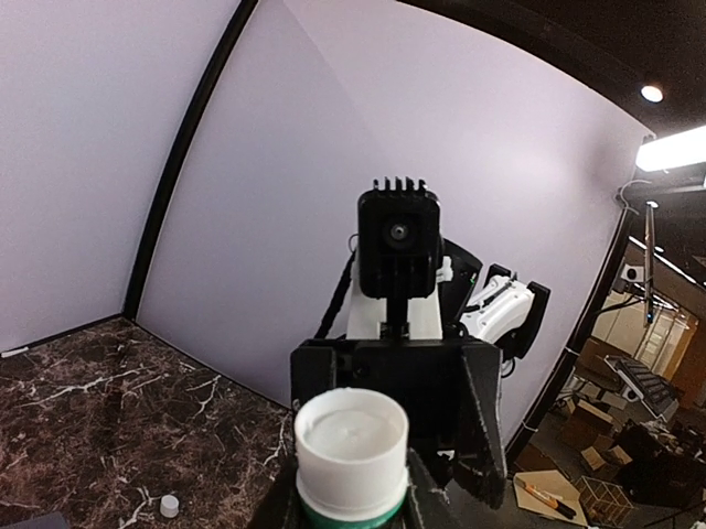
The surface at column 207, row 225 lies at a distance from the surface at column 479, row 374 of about 797 millimetres.
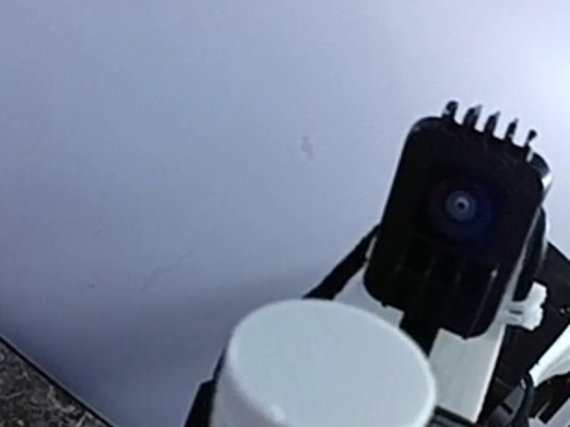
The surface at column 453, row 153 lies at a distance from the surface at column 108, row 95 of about 631 millimetres.
